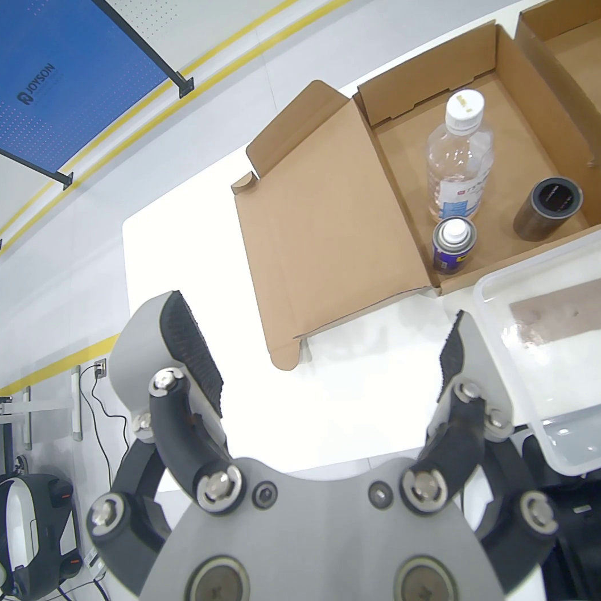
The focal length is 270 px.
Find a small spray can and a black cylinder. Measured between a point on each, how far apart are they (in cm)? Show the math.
Small spray can: pixel (453, 246), depth ~ 28.4 cm
Black cylinder: pixel (547, 208), depth ~ 30.7 cm
Gap across the image ~ 13.5 cm
Depth gap = 30.7 - 28.4 = 2.3 cm
Total distance = sqrt(gap across the image**2 + depth gap**2) = sqrt(13.5**2 + 2.3**2) = 13.7 cm
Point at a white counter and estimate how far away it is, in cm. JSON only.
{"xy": [175, 257], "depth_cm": 55.2}
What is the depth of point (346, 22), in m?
1.54
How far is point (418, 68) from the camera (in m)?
0.37
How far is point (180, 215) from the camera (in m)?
0.56
